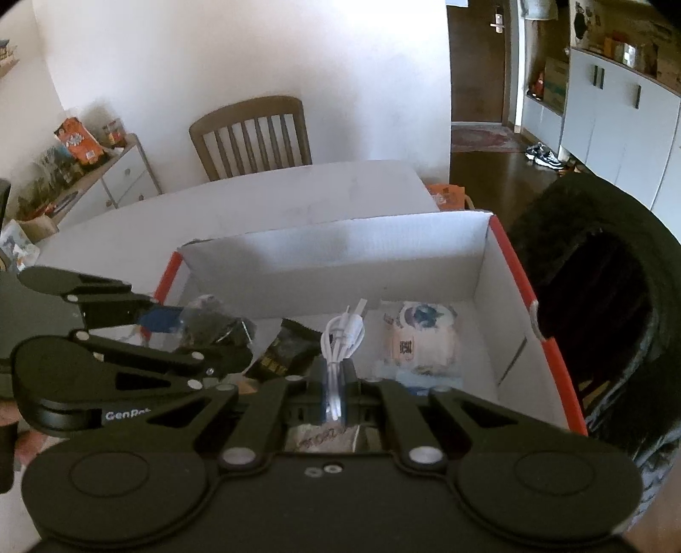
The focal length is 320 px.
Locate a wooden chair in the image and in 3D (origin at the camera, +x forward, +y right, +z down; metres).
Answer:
(255, 136), at (1.099, -0.310, -0.597)

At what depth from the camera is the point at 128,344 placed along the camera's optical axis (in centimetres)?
12.3

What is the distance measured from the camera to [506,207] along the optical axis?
5.363 ft

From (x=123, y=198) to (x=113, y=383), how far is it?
4.040ft

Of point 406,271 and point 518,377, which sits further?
point 406,271

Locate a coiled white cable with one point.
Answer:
(343,340)

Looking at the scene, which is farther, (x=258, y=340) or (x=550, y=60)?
(x=550, y=60)

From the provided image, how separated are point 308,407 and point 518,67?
3073mm

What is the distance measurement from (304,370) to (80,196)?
1.028m

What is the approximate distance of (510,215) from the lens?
158.7 centimetres

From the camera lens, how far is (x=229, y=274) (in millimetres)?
279

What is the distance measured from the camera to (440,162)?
3.940 feet

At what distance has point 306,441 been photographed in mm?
191

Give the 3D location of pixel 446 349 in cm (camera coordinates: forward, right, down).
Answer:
(21.3, 7.9, 4.2)

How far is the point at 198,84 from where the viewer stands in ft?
3.027

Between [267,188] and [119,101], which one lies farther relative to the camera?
[119,101]

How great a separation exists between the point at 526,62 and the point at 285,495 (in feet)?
10.196

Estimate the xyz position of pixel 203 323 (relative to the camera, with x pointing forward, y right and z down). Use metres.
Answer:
(0.185, -0.082, 0.020)

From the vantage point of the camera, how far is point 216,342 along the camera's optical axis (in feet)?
0.577
